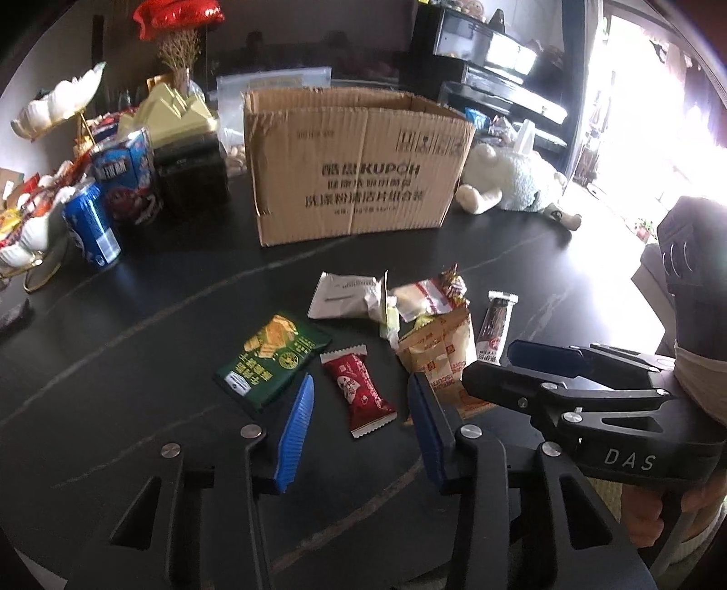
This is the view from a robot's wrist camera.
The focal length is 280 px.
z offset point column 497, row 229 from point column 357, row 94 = 3.3 in
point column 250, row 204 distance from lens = 13.5 in
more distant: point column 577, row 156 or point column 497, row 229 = point column 577, row 156
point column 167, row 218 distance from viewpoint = 12.2 in
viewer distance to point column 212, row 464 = 2.5 in
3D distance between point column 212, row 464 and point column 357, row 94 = 15.8 in
